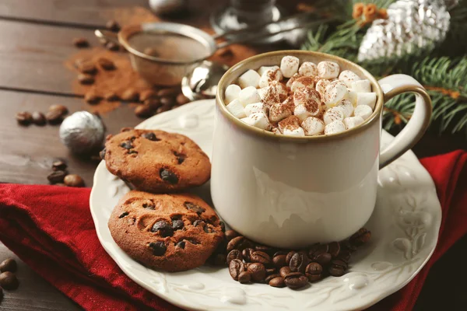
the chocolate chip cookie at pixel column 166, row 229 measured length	59 mm
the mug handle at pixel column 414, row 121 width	26 mm
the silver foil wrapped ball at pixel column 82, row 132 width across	27 mm
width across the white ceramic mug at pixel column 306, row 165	120 mm
